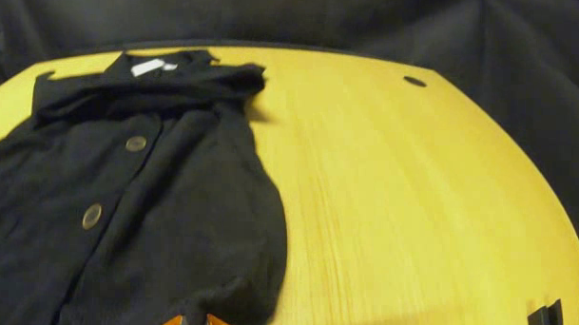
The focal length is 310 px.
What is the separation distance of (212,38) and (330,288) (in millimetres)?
894

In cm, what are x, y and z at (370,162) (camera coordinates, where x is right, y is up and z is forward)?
(9.3, 0.3, 35.2)

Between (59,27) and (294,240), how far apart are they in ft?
3.483

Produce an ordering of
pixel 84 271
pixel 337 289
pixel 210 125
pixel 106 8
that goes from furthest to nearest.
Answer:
1. pixel 106 8
2. pixel 210 125
3. pixel 337 289
4. pixel 84 271

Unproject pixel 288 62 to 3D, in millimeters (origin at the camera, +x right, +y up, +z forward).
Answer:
(11, 240, 641)

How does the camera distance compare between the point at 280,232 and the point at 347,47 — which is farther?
the point at 347,47

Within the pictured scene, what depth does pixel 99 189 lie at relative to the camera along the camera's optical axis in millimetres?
240

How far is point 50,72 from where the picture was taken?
1.746ft

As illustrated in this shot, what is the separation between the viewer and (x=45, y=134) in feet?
0.941

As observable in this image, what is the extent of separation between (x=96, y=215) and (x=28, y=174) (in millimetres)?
116

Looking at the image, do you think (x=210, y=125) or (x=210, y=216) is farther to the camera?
(x=210, y=125)

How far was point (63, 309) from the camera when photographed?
0.140m

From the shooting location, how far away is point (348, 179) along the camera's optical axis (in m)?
0.319

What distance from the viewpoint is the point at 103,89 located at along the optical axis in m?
0.320

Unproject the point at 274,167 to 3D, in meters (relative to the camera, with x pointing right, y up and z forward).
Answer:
(-0.015, -0.006, 0.316)

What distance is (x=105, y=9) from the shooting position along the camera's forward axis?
0.755 meters

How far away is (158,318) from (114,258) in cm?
6.3

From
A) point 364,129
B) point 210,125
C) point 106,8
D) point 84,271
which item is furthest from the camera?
point 106,8

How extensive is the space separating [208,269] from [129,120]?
0.781ft

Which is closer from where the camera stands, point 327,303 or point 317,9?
point 327,303

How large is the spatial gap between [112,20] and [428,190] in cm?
97.7

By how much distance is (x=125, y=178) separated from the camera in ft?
0.840

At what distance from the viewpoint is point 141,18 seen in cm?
80.4
